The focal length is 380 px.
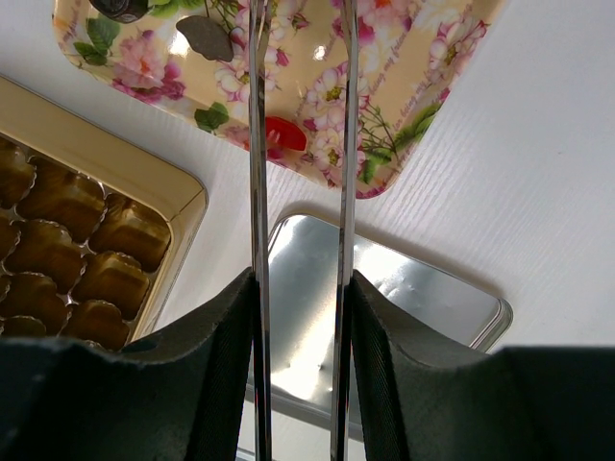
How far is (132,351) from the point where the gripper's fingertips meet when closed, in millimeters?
85

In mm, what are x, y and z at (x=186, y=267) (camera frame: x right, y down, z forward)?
(-92, 28, 283)

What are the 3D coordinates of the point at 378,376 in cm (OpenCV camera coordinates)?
(1.5, 3.1, 7.9)

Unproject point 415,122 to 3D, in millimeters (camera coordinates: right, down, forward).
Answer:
(61, -62, 215)

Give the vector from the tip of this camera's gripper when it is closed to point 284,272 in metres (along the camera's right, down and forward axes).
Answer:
(-0.015, 0.013, 0.127)

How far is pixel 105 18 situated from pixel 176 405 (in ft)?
0.77

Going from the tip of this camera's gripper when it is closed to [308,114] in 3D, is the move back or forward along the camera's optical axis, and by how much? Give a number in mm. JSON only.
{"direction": "forward", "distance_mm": 76}

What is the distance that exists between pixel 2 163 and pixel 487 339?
35.7 cm

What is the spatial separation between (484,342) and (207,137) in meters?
0.25

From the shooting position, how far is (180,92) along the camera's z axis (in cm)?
22.6

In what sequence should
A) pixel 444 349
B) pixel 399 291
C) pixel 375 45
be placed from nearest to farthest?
pixel 444 349 → pixel 375 45 → pixel 399 291

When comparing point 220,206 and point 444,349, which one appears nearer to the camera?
point 444,349

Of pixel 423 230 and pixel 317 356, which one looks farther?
pixel 317 356

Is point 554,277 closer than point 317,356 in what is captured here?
Yes

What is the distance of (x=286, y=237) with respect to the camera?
264 millimetres

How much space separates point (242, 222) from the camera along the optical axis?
26.4 cm

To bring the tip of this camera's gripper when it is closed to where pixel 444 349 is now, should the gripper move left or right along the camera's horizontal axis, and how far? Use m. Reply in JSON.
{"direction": "right", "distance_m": 0.030}

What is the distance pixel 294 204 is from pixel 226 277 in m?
0.08

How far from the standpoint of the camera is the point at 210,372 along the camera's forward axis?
7.3 centimetres

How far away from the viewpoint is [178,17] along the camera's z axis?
0.21m

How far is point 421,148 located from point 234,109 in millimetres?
116

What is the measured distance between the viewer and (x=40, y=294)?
0.874 ft

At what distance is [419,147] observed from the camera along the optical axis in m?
0.23

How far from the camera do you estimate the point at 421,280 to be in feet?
0.89

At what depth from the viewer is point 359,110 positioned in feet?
0.73

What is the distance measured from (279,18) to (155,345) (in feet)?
0.62

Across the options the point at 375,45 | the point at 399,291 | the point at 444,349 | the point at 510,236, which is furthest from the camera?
the point at 399,291
